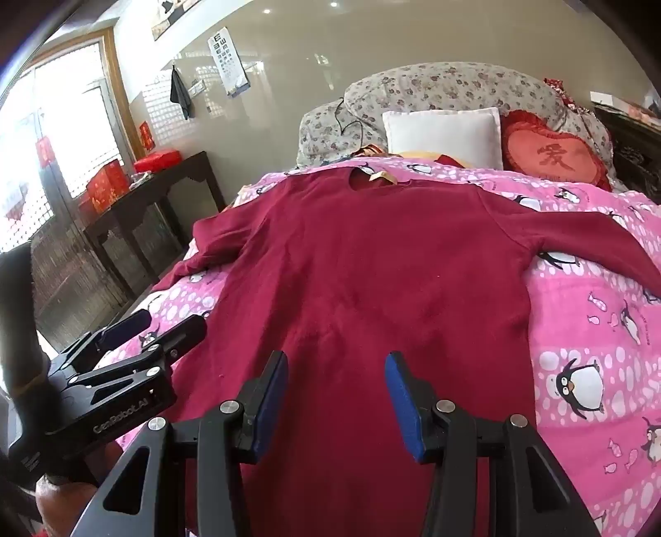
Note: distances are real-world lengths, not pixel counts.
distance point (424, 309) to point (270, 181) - 23.7 inches
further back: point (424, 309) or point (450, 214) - Point (450, 214)
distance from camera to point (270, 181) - 25.7 inches
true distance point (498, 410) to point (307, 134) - 43.3 inches
